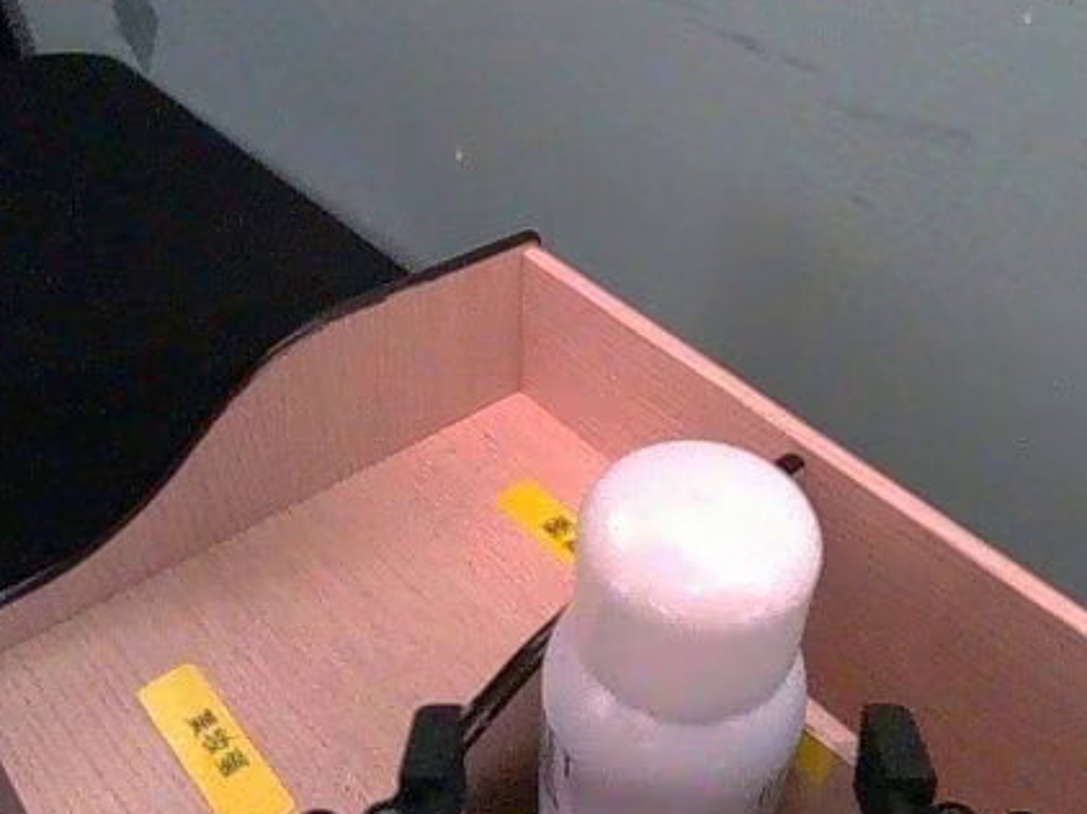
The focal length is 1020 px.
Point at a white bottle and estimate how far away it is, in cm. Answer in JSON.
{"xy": [676, 663], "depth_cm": 13.9}
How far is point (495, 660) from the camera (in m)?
0.251
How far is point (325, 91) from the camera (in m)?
0.522
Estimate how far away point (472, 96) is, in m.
0.435
